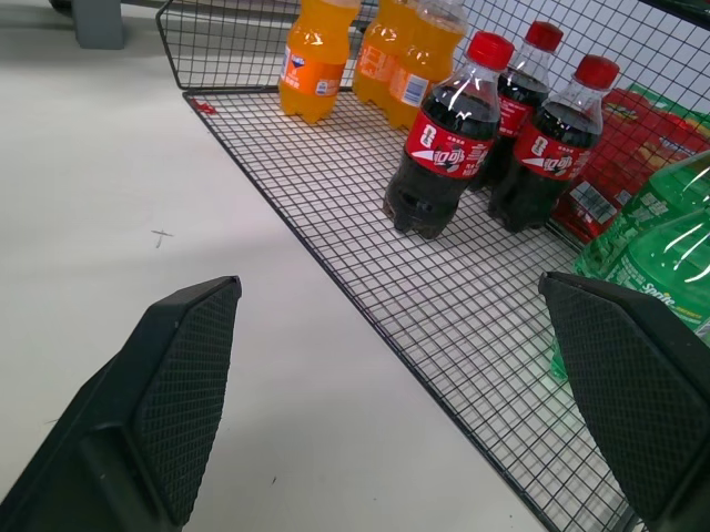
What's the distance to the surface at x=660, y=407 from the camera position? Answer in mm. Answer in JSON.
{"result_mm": 65}
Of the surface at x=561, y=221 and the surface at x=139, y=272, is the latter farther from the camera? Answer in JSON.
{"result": false}
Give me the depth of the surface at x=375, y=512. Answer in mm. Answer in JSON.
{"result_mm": 205}
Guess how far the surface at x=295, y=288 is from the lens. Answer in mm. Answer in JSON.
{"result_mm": 292}
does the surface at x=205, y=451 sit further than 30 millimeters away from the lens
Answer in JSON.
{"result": true}
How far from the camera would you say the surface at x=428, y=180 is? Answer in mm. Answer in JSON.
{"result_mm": 337}
